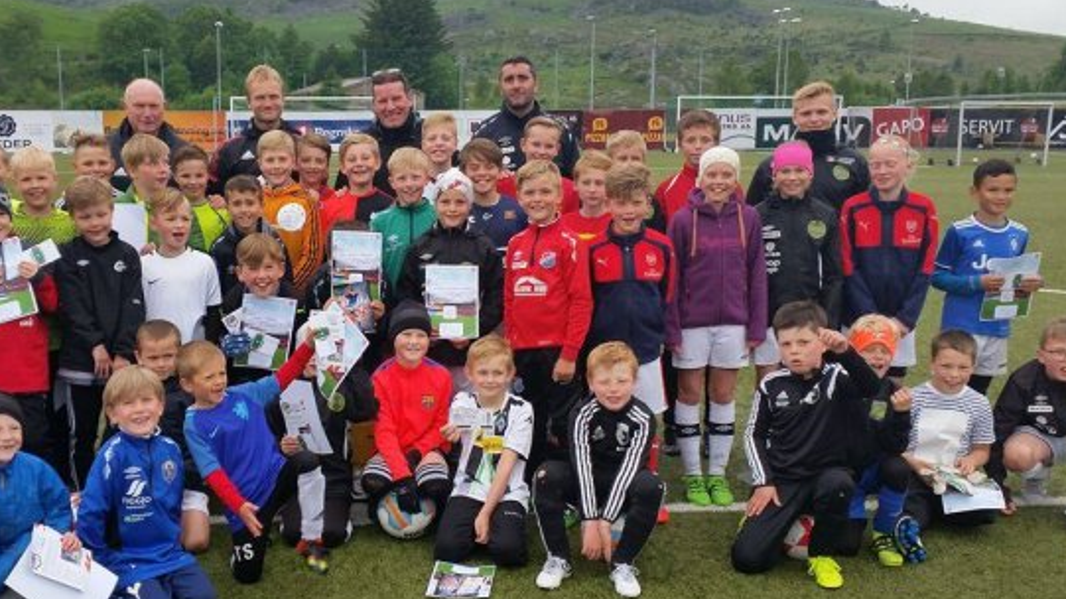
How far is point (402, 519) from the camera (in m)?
5.05
